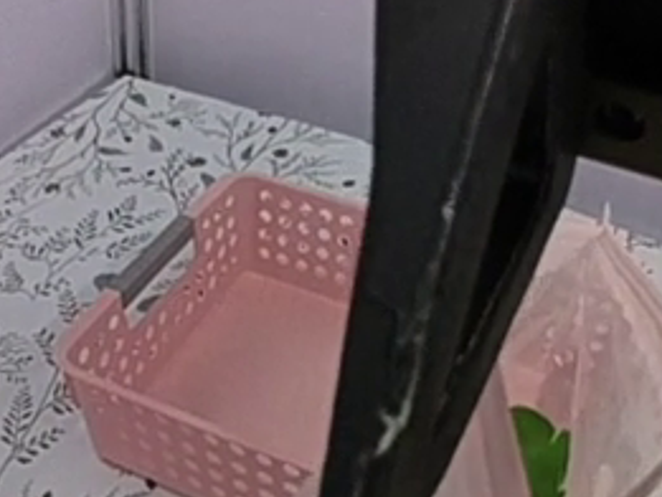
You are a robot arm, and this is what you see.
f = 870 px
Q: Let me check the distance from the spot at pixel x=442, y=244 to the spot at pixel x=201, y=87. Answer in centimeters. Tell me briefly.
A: Looks like 86 cm.
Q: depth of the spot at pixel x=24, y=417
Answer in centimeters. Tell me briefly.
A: About 51 cm.
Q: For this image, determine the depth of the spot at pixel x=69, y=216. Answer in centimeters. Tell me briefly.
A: About 68 cm from the camera.
